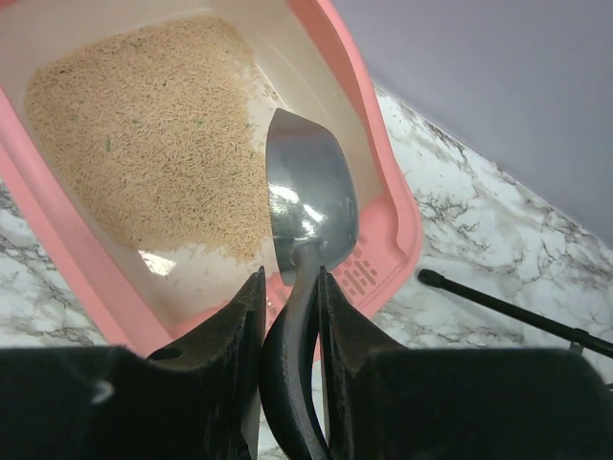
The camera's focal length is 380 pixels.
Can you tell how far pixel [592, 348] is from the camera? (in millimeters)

About 334 mm.

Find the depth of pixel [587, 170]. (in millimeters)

Around 440 mm.

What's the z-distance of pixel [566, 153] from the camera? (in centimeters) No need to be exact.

Around 43 cm.

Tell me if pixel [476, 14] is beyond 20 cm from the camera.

Yes

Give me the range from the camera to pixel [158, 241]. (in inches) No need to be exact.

It's 14 in away.

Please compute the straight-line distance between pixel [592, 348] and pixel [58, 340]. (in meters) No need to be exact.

About 0.48 m.

